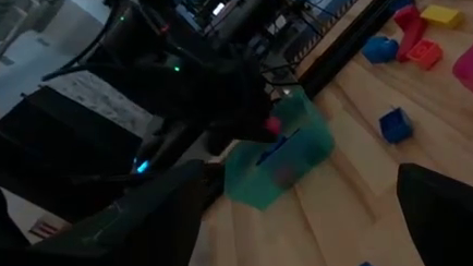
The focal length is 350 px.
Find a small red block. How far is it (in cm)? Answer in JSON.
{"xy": [425, 53], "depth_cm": 46.6}
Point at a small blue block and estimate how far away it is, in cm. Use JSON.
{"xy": [396, 124], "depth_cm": 42.4}
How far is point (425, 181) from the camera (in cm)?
9.0
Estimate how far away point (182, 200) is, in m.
0.085
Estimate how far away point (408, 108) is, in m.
0.458
